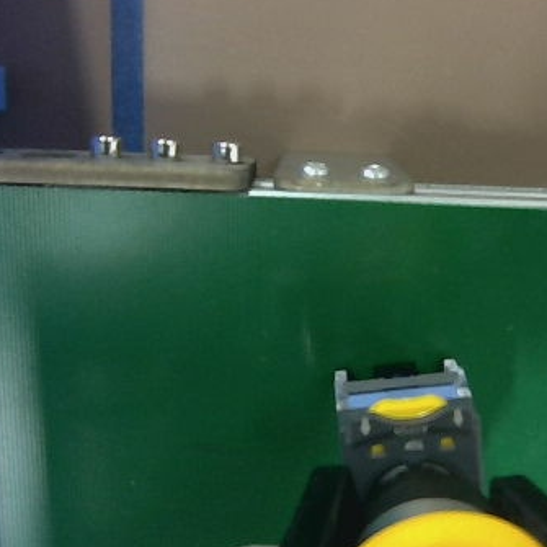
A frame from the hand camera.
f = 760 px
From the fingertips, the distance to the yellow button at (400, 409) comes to 21 mm.
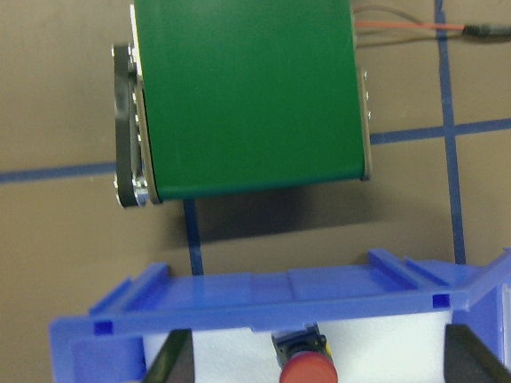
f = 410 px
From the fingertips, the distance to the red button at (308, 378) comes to 137 mm.
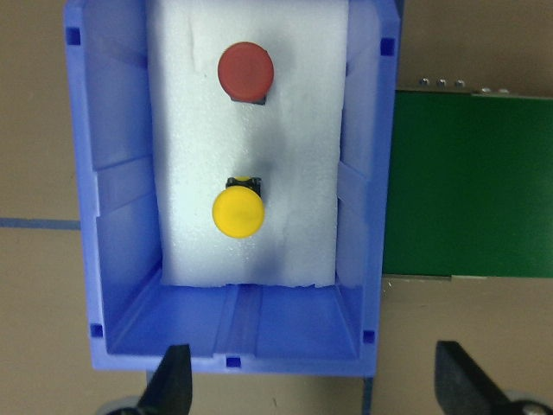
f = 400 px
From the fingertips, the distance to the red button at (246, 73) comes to 193 mm.
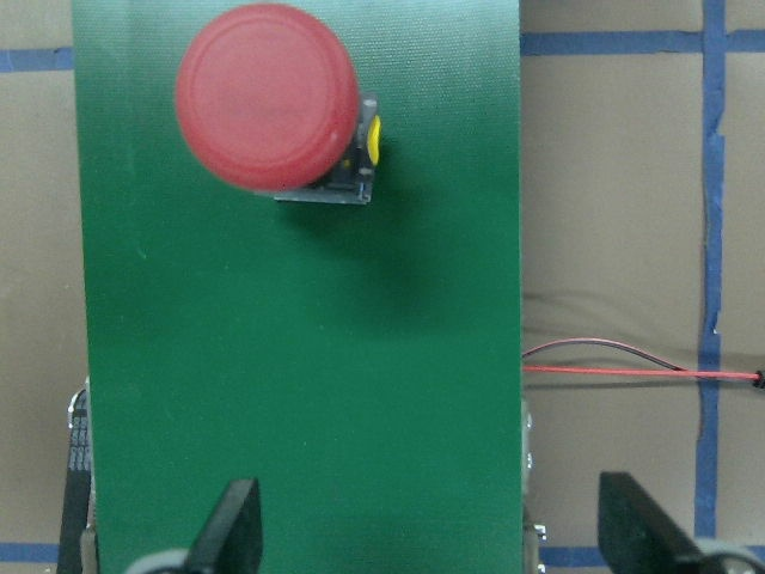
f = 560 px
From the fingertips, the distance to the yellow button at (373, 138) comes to 102 mm.
